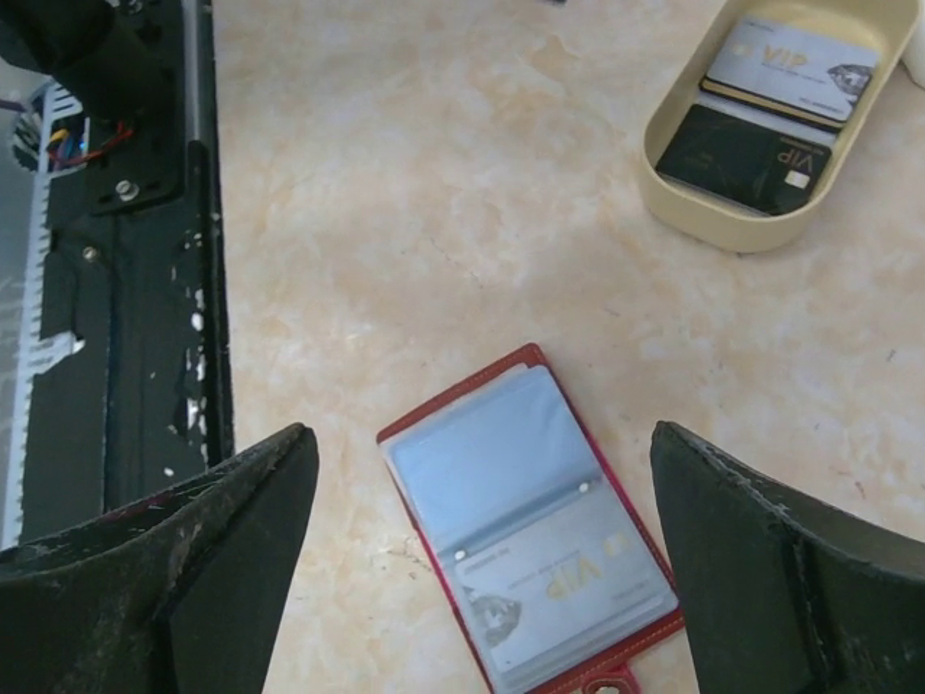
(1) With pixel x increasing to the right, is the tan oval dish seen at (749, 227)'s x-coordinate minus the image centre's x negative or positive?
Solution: positive
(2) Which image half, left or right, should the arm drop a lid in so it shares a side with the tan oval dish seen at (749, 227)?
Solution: right
